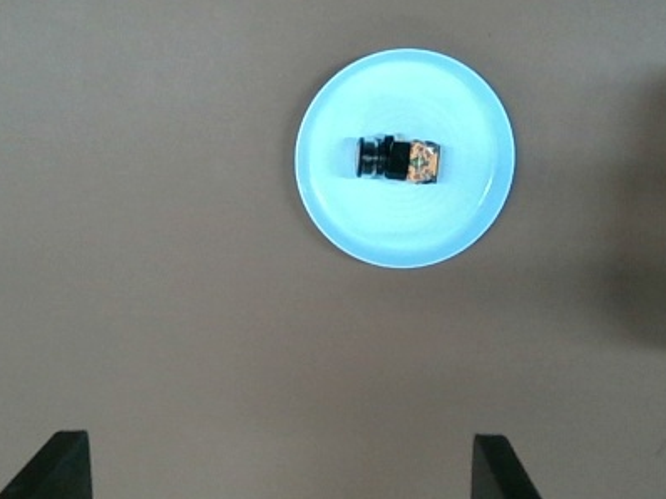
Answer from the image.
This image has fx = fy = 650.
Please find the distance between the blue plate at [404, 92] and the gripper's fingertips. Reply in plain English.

It measures 17.1 inches.

